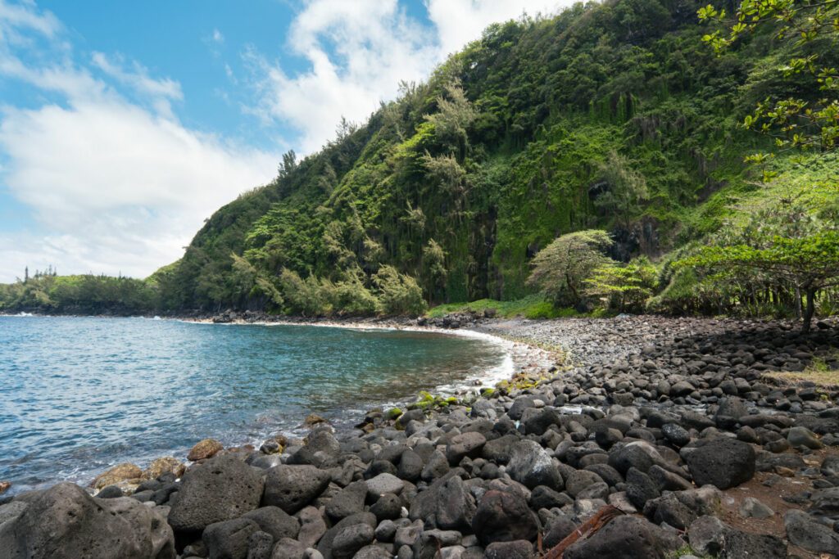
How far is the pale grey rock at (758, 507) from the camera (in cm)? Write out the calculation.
Opposite edges: (739, 506), (774, 513)
True size ≈ 32.7 cm
Size in pixels = sqrt((774 - 739)^2 + (513 - 506)^2) = 36 px
Focal length ≈ 370 px
Distance = focal length * true size / size in pixels = 370 * 32.7 / 36 = 336.1 cm
